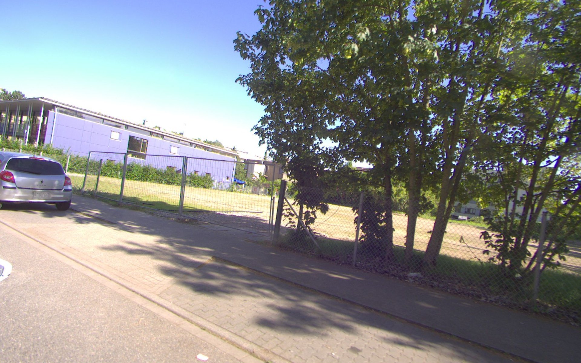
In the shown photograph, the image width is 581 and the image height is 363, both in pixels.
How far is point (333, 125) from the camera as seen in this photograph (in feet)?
29.4

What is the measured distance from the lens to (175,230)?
807cm

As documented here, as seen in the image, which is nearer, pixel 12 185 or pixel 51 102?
pixel 12 185

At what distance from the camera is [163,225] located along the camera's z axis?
8.42 m

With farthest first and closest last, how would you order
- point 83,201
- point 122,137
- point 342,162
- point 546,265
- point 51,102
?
point 122,137, point 51,102, point 83,201, point 342,162, point 546,265

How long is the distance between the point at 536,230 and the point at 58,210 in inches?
454

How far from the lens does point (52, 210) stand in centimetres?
890

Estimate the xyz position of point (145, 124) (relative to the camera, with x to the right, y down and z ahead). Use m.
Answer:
(-21.54, -9.29, 44.05)

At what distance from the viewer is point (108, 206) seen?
1121cm

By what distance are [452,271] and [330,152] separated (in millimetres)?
5061

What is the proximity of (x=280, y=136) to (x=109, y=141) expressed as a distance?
37512 millimetres

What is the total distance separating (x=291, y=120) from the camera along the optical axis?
8.78 metres

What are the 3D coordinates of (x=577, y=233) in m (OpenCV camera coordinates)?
(5.29, 0.79, 5.53)

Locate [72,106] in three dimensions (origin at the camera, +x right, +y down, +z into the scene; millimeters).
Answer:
(-25211, -9214, 34268)

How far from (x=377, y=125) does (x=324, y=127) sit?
3.47m

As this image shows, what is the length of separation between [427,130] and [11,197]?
9.47 metres

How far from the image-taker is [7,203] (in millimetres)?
7109

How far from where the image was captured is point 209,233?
8.32m

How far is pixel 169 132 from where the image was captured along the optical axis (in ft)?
148

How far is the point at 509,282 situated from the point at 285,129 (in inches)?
257

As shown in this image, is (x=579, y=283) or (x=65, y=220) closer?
(x=579, y=283)

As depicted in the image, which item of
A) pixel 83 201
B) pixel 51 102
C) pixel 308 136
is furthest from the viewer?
pixel 51 102

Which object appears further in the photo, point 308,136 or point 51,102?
point 51,102
